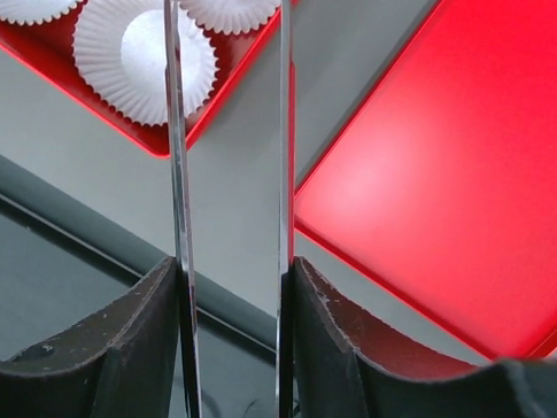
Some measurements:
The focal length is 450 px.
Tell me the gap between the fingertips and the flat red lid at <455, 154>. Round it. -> 18 centimetres
